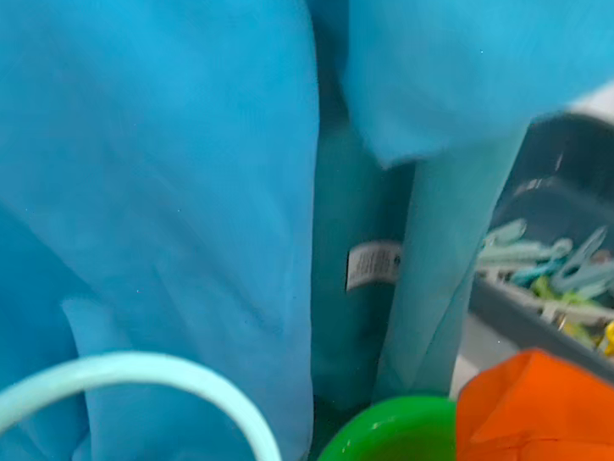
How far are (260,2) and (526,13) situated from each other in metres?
0.051

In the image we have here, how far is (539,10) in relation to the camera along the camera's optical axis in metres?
0.108

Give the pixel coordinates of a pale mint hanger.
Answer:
[129,363]

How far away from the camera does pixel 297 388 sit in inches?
9.48

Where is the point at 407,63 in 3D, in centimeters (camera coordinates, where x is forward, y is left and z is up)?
(12.4, -2.0, 3.1)

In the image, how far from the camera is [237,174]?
15.1 centimetres

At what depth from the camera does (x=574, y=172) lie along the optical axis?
1.549 ft

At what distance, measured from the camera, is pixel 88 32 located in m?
0.119

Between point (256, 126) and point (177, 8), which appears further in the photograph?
point (256, 126)

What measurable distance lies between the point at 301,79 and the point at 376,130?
2.2cm

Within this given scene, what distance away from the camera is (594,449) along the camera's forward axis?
21.8cm

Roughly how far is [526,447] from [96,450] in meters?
0.242

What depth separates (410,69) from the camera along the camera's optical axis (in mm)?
125

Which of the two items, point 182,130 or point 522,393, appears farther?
point 522,393

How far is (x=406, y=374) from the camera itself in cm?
30.1

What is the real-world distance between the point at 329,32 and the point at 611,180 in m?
0.386

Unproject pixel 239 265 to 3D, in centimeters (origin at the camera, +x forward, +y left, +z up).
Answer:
(17.8, 2.2, -1.1)
